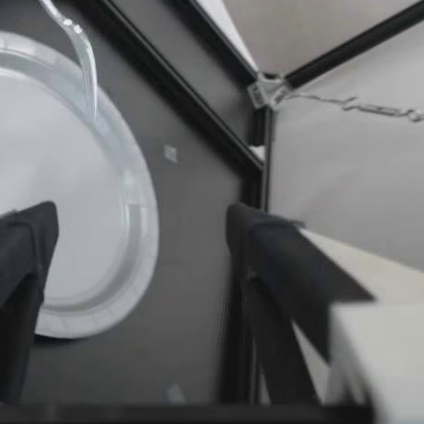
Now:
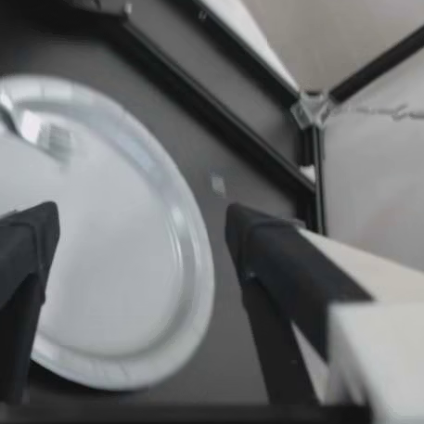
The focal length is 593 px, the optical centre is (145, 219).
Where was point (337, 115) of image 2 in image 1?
[290, 99]
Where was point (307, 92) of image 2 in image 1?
[265, 74]
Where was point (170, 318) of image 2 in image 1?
[111, 278]
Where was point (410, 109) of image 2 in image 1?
[358, 101]
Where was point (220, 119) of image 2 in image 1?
[178, 91]
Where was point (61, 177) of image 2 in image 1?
[17, 133]
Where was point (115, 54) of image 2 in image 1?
[81, 16]
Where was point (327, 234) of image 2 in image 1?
[269, 212]
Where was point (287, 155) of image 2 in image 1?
[239, 133]
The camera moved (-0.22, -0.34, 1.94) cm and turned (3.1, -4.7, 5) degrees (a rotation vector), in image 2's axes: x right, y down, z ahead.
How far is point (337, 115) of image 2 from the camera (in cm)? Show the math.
Match in image 1: (290, 99)
Lens distortion: small
Corrected for the turn = (290, 99) rotated by (-3.1, 4.7, -5) degrees = (331, 115)
Disparity in x = 331 − 337 = -6 px, too small to triangulate
Estimated depth ≈ 82.6 cm
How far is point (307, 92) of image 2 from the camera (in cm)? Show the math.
Match in image 1: (265, 74)
Lens distortion: small
Corrected for the turn = (265, 74) rotated by (-3.1, 4.7, -5) degrees = (303, 93)
Disparity in x = 303 − 307 = -4 px, too small to triangulate
Estimated depth ≈ 84.6 cm
